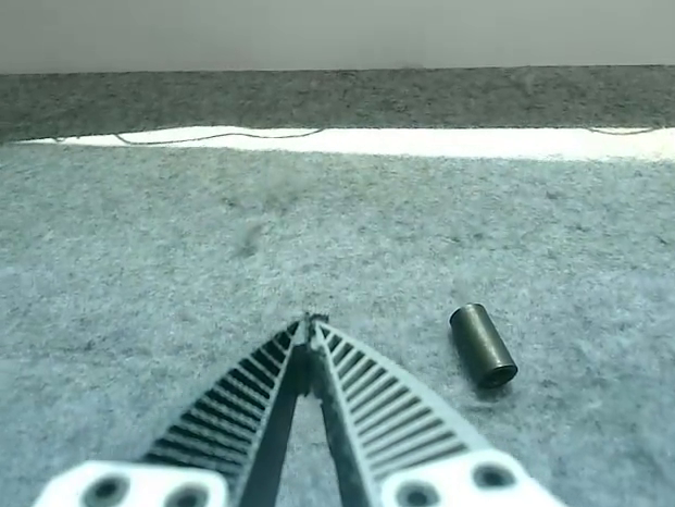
### How far is pixel (198, 64) from me, looking through this camera?
44.9 cm

### Is the short black sleeve located at (483, 345) located more distant from the camera compared to pixel (370, 184)? (Y/N)
N

### What's the camera depth reading for pixel (242, 258)?
27.9 cm

### In three-dimensional space, how far apart are pixel (165, 335) and the short black sleeve located at (483, 345)?
15.1 cm

